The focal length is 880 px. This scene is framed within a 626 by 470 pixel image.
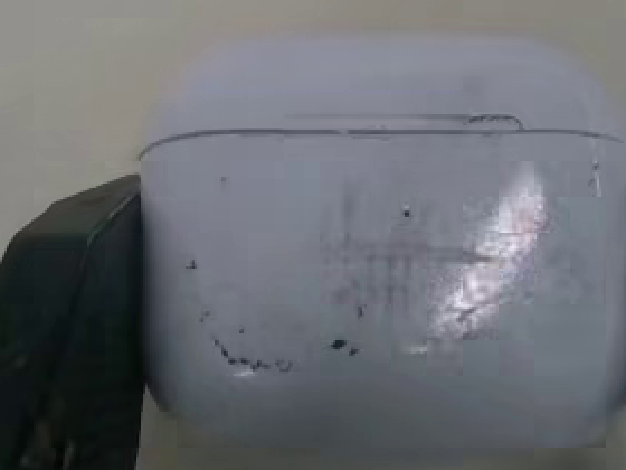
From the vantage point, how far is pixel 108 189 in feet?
0.304

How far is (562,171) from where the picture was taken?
0.085m

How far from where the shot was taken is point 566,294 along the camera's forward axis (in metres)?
0.082

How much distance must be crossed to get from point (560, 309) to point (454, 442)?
0.016 m

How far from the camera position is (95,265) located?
3.02 inches

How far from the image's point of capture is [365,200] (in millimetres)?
83

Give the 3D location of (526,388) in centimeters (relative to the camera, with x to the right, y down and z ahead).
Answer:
(1.9, 1.4, 8.2)

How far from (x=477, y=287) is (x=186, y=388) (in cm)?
2.8

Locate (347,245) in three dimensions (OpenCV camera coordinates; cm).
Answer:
(0.3, 0.1, 8.3)

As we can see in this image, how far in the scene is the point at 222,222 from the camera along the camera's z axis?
0.276 ft

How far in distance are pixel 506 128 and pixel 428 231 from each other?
13 millimetres

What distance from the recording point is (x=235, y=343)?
82mm

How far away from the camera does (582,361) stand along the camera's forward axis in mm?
82

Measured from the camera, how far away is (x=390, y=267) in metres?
0.082

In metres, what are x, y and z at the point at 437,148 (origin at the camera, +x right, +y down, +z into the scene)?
(0.012, -0.008, 0.084)
